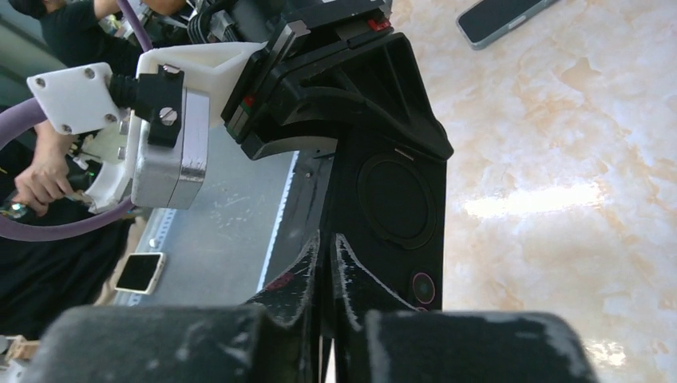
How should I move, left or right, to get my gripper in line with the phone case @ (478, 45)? right
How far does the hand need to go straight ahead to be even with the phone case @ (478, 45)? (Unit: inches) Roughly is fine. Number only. 13
